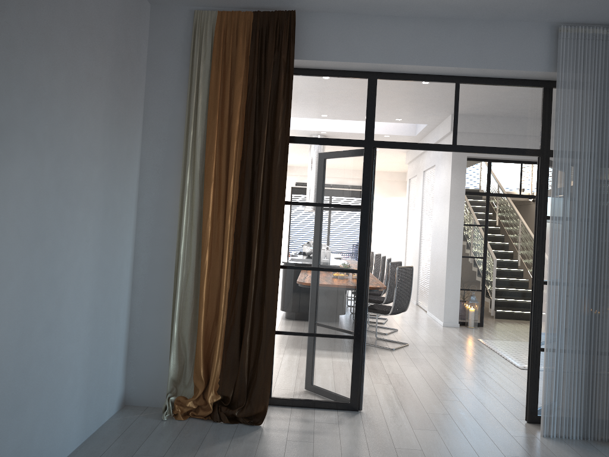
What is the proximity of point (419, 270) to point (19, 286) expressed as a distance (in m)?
8.94

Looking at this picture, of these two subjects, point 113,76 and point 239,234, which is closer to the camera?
point 113,76

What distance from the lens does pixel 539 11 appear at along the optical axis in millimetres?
3801

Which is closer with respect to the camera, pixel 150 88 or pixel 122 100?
pixel 122 100

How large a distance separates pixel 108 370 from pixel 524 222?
30.3 ft

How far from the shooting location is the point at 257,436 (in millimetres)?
3556

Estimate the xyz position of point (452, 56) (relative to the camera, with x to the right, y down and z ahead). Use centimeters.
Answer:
(113, -120, 400)

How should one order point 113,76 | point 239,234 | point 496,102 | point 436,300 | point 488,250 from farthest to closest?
point 488,250, point 436,300, point 496,102, point 239,234, point 113,76

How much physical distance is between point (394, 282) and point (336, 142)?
3823mm

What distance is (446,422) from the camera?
403 cm

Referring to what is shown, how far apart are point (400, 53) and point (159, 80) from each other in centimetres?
186

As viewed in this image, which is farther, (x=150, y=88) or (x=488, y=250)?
(x=488, y=250)

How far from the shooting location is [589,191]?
12.8 ft

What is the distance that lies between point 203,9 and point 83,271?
2186mm

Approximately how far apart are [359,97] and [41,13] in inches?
94.6

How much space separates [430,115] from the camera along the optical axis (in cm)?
422

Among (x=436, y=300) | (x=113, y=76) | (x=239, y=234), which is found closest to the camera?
(x=113, y=76)

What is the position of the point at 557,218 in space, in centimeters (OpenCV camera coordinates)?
(187, 3, 390)

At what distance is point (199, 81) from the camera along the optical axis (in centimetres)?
400

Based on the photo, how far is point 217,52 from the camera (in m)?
4.01

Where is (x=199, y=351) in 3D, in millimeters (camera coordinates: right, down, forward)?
(-761, 995, 3823)

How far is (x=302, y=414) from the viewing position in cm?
403

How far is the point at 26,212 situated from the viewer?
2.52m
